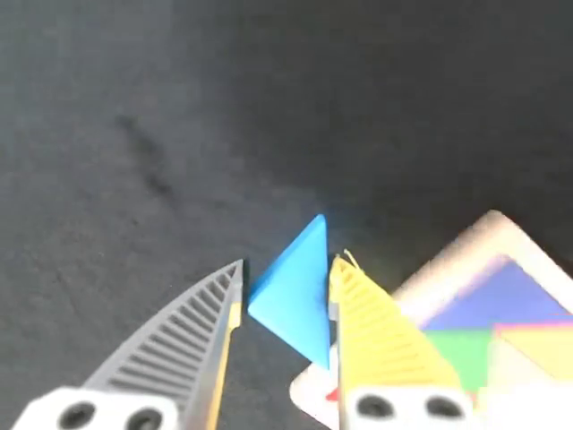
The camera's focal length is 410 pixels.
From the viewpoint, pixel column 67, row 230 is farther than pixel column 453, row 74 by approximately 1 in.
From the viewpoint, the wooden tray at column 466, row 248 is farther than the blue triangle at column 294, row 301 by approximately 1 in.
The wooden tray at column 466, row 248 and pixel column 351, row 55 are 3 in apart.
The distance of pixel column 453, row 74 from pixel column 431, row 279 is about 3 in.
